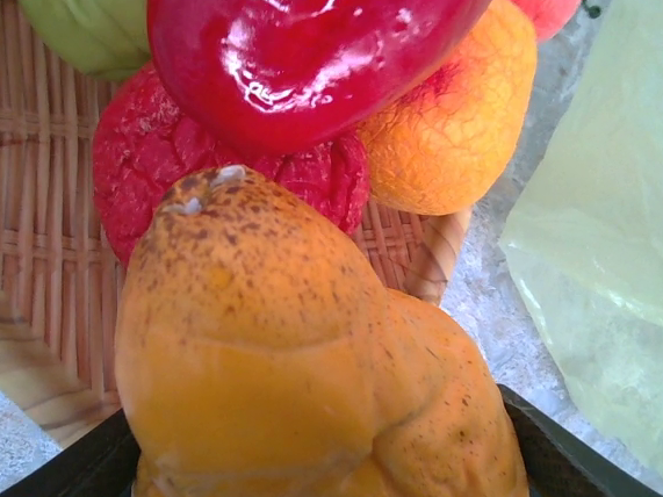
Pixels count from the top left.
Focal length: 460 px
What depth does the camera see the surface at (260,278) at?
In this image, the depth of the surface at (260,278) is roughly 6.1 centimetres.
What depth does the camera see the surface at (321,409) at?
In this image, the depth of the surface at (321,409) is roughly 6.2 centimetres.
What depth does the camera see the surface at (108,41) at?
In this image, the depth of the surface at (108,41) is roughly 10.2 centimetres.
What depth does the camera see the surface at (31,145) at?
In this image, the depth of the surface at (31,145) is roughly 12.4 centimetres.
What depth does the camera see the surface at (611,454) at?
In this image, the depth of the surface at (611,454) is roughly 24.0 centimetres.
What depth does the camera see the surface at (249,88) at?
In this image, the depth of the surface at (249,88) is roughly 7.4 centimetres.
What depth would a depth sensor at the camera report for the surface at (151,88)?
The distance between the lens and the surface at (151,88) is 9.2 centimetres.
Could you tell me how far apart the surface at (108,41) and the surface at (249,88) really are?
The Euclidean distance from the surface at (108,41) to the surface at (249,88) measures 5.2 centimetres.
